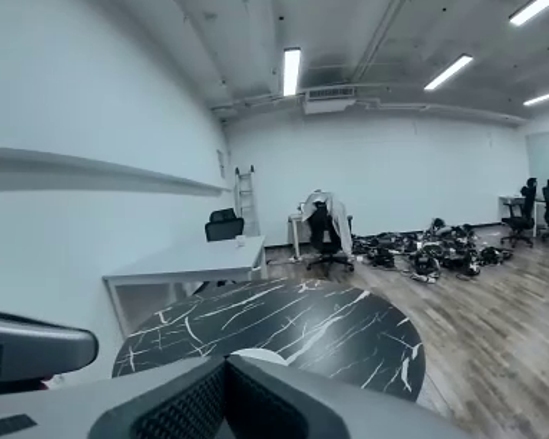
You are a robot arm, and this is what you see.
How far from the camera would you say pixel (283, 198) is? 4.551 metres
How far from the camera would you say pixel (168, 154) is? 1.969 metres
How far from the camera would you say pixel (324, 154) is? 4.526 metres
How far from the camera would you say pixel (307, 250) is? 4.222 metres
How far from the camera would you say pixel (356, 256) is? 3.553 metres
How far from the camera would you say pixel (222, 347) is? 0.457 metres
